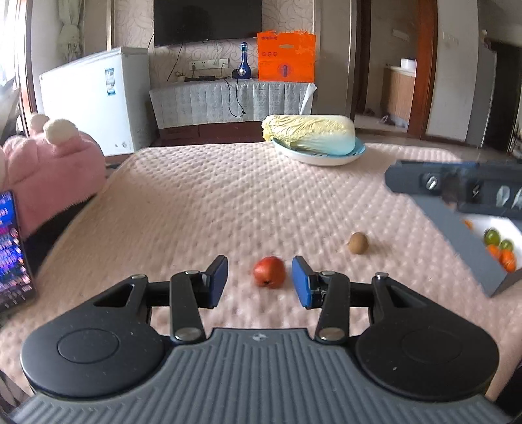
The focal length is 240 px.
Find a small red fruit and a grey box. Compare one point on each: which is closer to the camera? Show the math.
Small red fruit: pixel (269, 276), depth ~ 21.6 cm
Grey box: pixel (457, 235), depth ~ 24.9 cm
Compare the depths: 21.6 < 24.9
Closer to the camera: small red fruit
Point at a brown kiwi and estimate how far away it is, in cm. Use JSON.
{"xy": [358, 243], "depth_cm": 26.0}
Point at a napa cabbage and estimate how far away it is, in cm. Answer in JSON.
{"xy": [310, 134], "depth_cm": 47.2}
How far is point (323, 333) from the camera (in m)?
0.061
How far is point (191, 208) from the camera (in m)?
0.342
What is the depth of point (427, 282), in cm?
21.8
